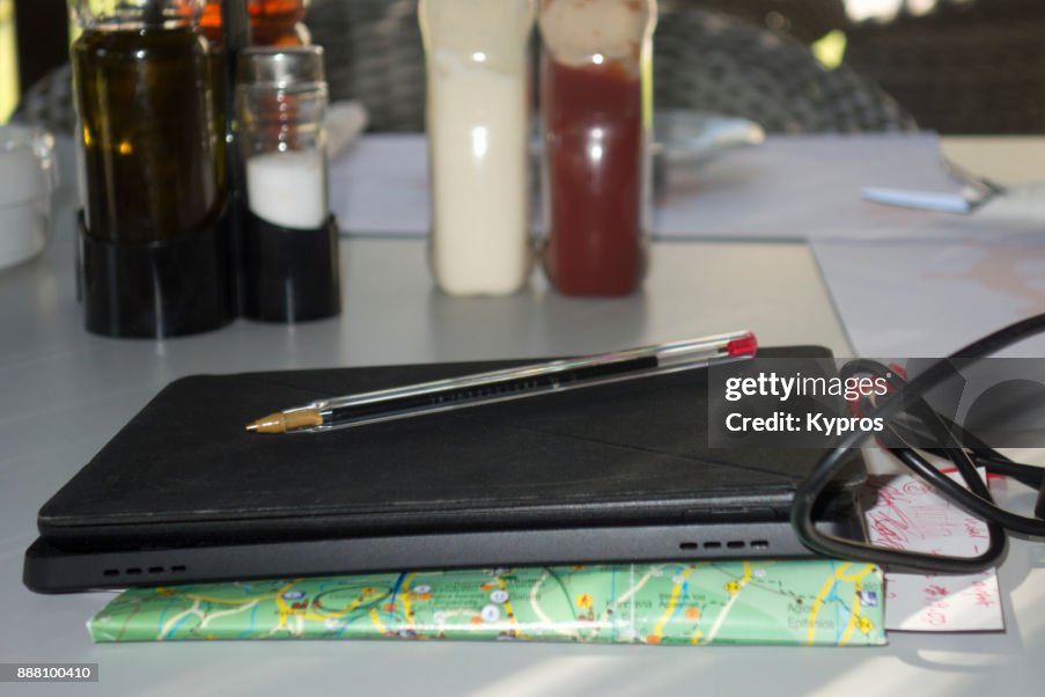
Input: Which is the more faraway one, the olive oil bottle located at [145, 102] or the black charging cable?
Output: the olive oil bottle
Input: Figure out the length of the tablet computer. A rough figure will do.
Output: around 10 inches
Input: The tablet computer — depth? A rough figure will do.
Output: around 26 inches
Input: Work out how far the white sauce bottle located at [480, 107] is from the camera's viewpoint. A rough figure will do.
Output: around 35 inches
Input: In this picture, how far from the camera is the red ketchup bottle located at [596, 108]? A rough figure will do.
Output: around 35 inches
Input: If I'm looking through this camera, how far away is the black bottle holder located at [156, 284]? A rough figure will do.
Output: around 34 inches
